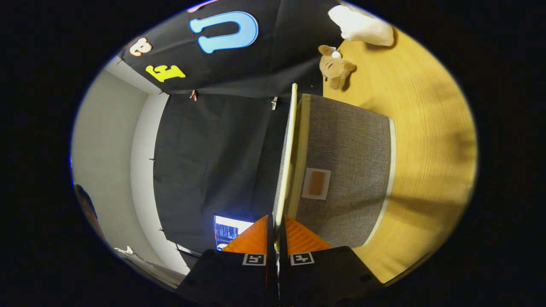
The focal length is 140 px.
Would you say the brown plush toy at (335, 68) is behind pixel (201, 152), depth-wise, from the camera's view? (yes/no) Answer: no
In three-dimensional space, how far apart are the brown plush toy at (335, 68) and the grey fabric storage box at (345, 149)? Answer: 33.8 centimetres
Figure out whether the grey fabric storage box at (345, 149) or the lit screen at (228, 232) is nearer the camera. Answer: the grey fabric storage box
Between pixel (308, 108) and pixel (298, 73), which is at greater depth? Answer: pixel (298, 73)
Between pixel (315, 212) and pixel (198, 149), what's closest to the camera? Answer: pixel (315, 212)
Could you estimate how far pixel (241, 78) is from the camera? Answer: 82.9 centimetres
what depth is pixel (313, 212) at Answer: 15.6 centimetres
